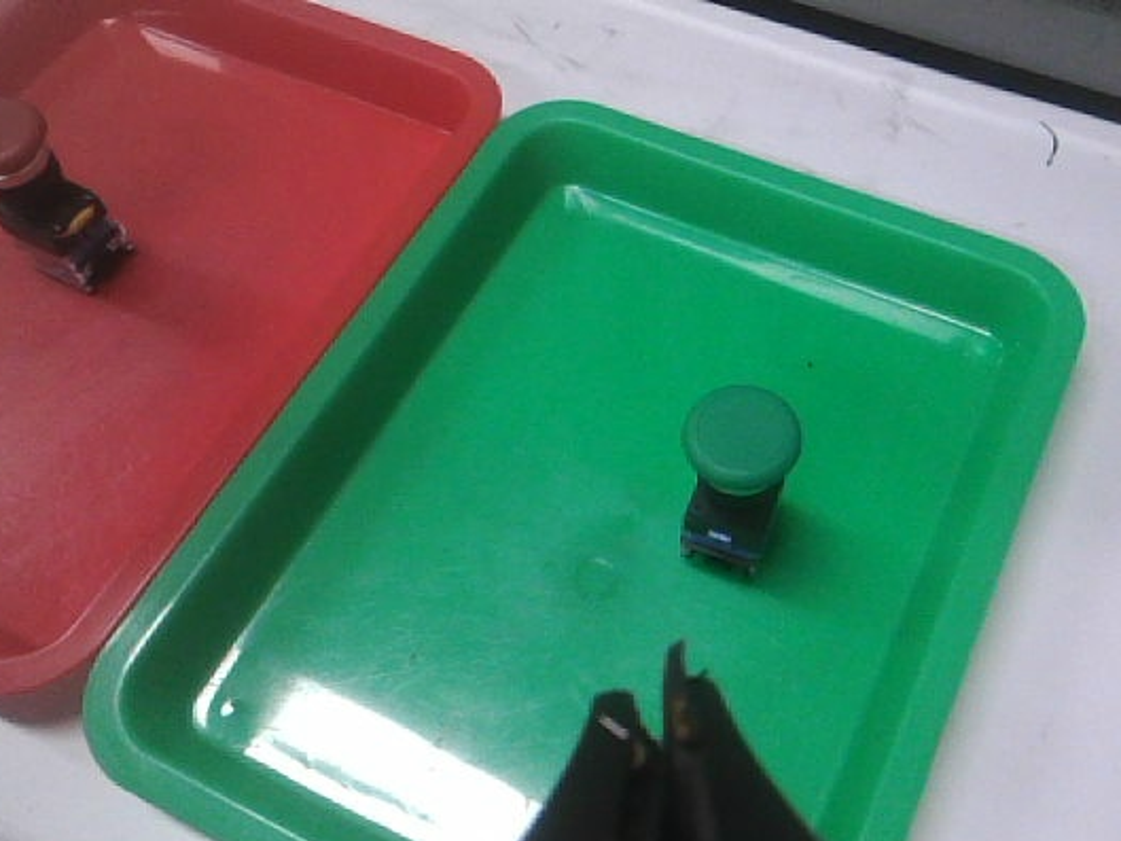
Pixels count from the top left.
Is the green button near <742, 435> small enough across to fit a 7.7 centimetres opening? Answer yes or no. yes
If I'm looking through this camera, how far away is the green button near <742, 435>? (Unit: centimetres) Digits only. 33.1
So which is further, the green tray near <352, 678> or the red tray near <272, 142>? red tray
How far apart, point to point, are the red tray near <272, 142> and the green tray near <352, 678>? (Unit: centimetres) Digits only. 26.8
